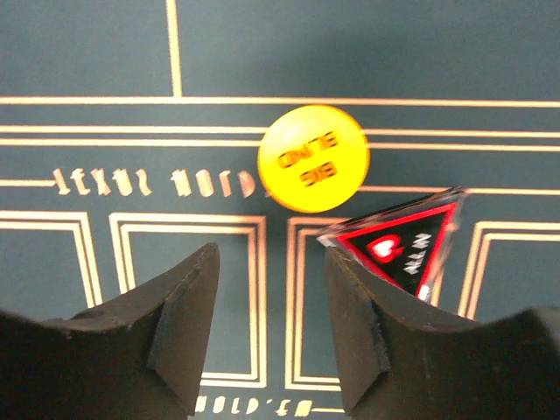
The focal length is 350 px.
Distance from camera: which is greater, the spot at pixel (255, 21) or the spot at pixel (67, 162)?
Farther: the spot at pixel (67, 162)
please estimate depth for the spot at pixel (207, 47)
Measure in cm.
About 14.8 cm.
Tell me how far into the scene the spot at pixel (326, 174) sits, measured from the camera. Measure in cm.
Its depth is about 15.8 cm.
